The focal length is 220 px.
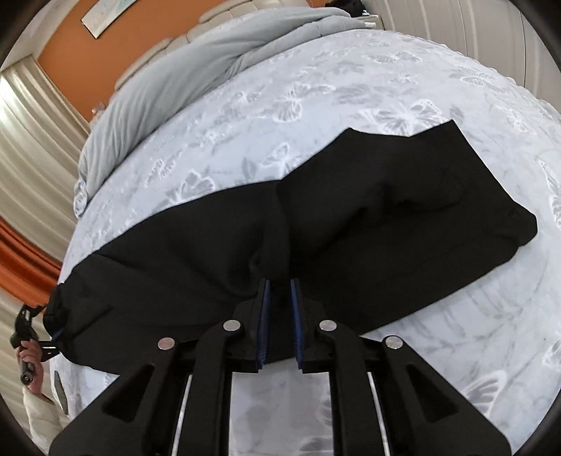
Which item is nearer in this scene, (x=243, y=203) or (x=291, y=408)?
(x=291, y=408)

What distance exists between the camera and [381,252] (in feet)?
0.474

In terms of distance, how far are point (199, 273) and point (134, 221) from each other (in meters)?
0.280

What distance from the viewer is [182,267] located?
203 mm

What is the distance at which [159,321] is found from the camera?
0.600 feet

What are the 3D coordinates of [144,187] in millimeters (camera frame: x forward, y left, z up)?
(428, 313, 96)

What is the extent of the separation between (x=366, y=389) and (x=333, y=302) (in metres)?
0.098

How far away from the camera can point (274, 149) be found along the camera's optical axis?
276 millimetres

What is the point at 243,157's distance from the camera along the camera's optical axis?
0.981 ft

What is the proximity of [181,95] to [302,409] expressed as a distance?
0.947m

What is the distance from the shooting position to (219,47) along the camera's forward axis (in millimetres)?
598

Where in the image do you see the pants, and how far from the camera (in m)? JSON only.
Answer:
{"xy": [386, 225], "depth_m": 0.153}

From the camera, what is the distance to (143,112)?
0.653 metres

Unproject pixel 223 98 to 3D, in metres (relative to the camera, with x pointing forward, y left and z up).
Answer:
(0.551, 0.169, 0.393)

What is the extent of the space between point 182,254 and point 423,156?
0.251 metres

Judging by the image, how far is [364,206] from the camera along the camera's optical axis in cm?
15.1

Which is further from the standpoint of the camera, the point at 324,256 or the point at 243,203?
the point at 243,203
